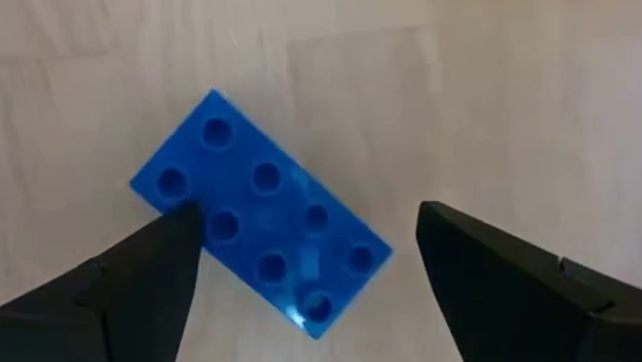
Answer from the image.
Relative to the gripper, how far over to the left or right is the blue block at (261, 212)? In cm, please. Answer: left: 1.1
